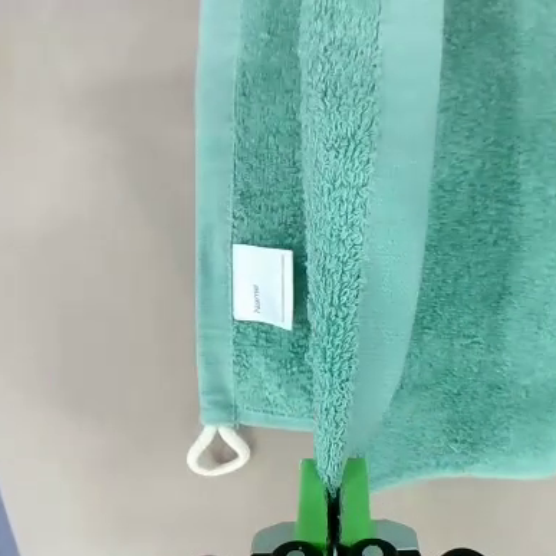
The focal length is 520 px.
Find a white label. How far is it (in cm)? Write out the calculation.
Position in the image: (260, 288)
Endpoints: (263, 247), (263, 322)
Span in the image = 322 - 247 = 75 px
True span ≈ 3.1 cm
Depth = focal length * true span / span in the image = 520 * 3.1 / 75 = 21.5 cm
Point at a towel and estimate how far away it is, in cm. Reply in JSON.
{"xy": [480, 216], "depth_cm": 18.9}
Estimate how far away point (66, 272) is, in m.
0.224
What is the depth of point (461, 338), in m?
0.206
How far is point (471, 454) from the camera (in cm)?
22.3
